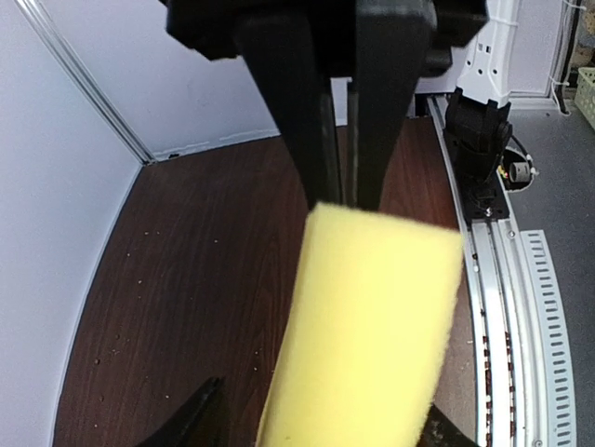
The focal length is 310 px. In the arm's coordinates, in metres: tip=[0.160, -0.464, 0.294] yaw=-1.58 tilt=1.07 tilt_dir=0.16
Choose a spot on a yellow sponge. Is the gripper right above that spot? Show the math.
Yellow sponge: at (372, 326)
Spot straight below the gripper: (379, 416)
Error right in the picture ≈ 0.027 m (measured parallel to the ground, though from here the point appears left of the landing spot)
Error up in the picture ≈ 0.005 m
Picture right, in the arm's axes = (cos(yaw), sin(yaw)) = (cos(-1.58), sin(-1.58)) = (-0.009, -1.000)
Picture up, in the arm's axes = (-sin(yaw), cos(yaw)) = (1.000, -0.009)
Move = error right * picture right + error up * picture up = 0.027 * (-0.009, -1.000) + 0.005 * (1.000, -0.009) = (0.005, -0.027) m
New position = tip + move = (0.160, -0.464) + (0.005, -0.027) = (0.165, -0.491) m
Distance to move = sqrt(0.005^2 + (-0.027)^2) = 0.027 m
Lined up (within 0.02 m)? 0.027 >= 0.02, so no
